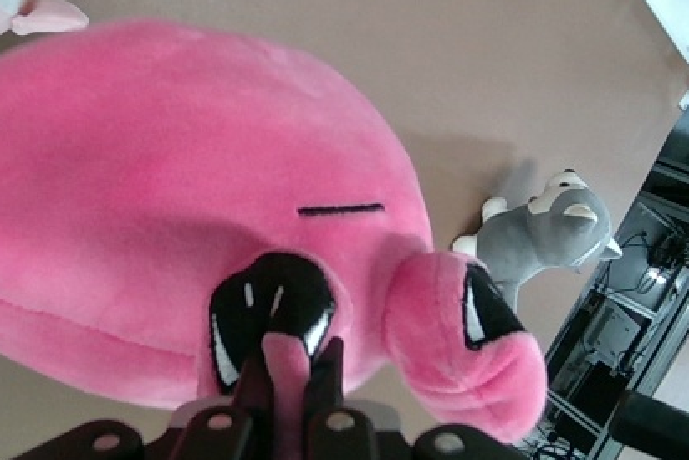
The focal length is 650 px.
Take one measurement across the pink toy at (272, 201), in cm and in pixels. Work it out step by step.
Real span ≈ 12.3 cm
Edges: (147, 404), (346, 82)
Apparent span = √((346 - 147)² + (404 - 82)²) = 379 px
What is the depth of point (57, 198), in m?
0.186
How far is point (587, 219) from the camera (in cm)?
81.0
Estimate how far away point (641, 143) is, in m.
1.121
